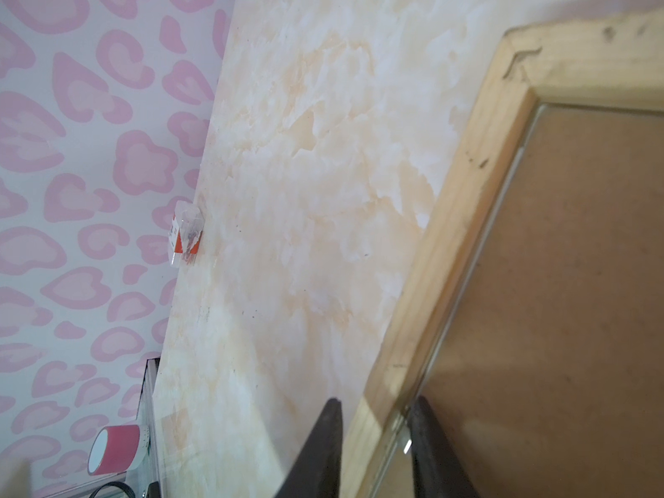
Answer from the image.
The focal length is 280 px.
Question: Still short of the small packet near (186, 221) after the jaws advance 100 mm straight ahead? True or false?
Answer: True.

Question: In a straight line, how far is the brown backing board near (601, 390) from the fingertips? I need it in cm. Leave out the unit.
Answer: 6.5

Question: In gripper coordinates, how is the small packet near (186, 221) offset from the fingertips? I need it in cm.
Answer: left: 22.3, down: 3.5, forward: 26.3

